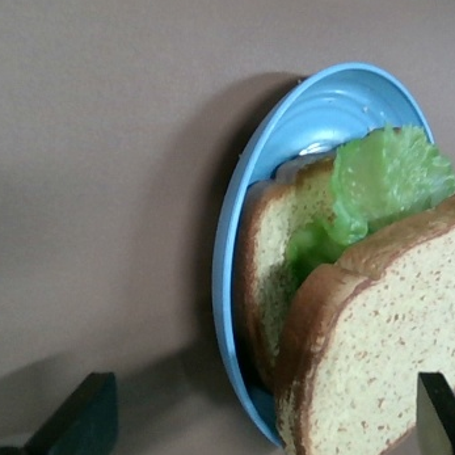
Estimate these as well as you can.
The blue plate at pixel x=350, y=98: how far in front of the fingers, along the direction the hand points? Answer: 12.8 cm.
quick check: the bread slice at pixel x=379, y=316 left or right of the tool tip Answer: Right.
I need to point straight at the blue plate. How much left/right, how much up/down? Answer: 3.8 cm right, 10.2 cm up.
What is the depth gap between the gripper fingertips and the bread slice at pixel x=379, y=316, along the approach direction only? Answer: 3.6 cm.
